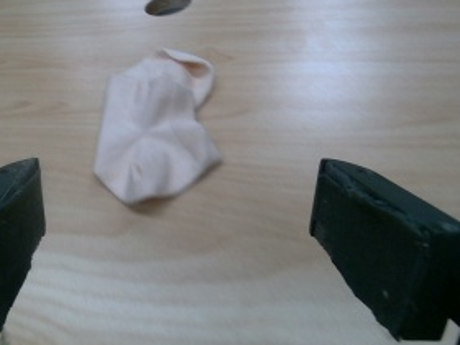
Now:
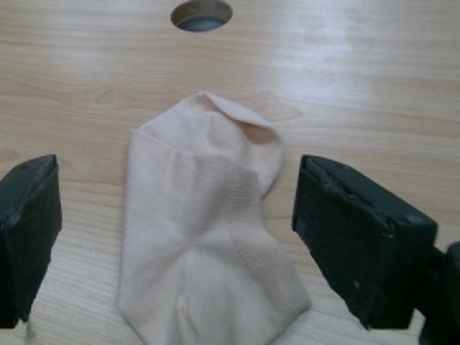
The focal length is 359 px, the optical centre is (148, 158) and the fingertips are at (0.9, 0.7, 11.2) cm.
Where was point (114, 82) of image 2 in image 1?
[100, 53]
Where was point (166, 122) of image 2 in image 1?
[134, 69]
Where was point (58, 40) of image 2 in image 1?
[58, 31]
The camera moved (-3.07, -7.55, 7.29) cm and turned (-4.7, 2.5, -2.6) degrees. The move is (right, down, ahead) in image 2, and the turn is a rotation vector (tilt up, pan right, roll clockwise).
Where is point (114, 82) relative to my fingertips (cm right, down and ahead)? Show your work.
Match in image 1: (100, 53)
Lens distortion: small
Corrected for the turn = (100, 53) rotated by (4.7, -2.5, 2.6) degrees = (88, 17)
Disparity in y = 17 - 82 = -65 px
Pixels from centre = 17 - 158 = -141 px
Depth = (focal length · move down - pixels from centre · move ahead) / disparity = (359 · (-7.55) - (-141) · 7.29) / (-65) = (-2710.45 - (-1027.89)) / (-65) = -1682.56 / (-65) = 25.9 cm
Right of the camera = (x - centre x) · depth / focal length = (114 - 148) · 25.9 / 359 = -2.5 cm
Down from the camera = (y - centre y) · depth / focal length = (82 - 158) · 25.9 / 359 = -5.5 cm
Offset = (right, down, depth) - fingertips = (-2.5, -5.5, 25.9) - (0.9, 0.7, 11.2) = (-3.4, -6.2, 14.7) cm
Between the fingers? no
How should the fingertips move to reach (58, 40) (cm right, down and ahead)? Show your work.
Match in image 1: (58, 31)
Lens distortion: small
Corrected for the turn = (58, 31) rotated by (4.7, -2.5, 2.6) degrees = (45, -10)
Disparity in y = -10 - 40 = -50 px
Pixels from centre = -10 - 158 = -168 px
Depth = (focal length · move down - pixels from centre · move ahead) / disparity = (359 · (-7.55) - (-168) · 7.29) / (-50) = (-2710.45 - (-1224.72)) / (-50) = -1485.73 / (-50) = 29.7 cm
Right of the camera ≈ -7.6 cm
Down from the camera ≈ -9.9 cm
Offset = (right, down, depth) - fingertips = (-7.6, -9.9, 29.7) - (0.9, 0.7, 11.2) = (-8.5, -10.6, 18.5) cm
Between the fingers? no
